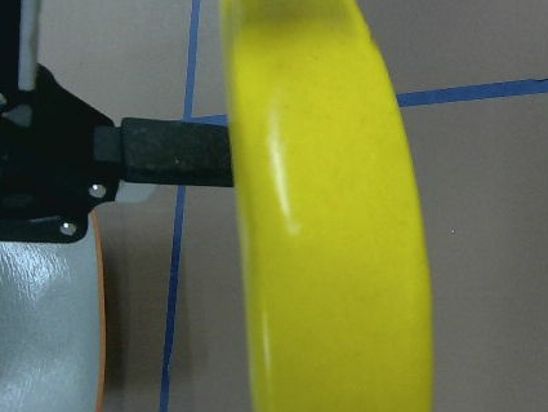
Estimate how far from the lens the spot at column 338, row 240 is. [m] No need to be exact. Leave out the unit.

0.12

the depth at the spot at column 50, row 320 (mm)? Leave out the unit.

555

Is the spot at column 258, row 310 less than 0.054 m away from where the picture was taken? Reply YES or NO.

NO.

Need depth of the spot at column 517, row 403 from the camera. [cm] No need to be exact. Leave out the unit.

37

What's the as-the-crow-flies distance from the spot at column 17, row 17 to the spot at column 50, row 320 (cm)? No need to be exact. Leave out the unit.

46

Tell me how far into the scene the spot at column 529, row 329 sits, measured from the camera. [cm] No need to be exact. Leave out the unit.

37

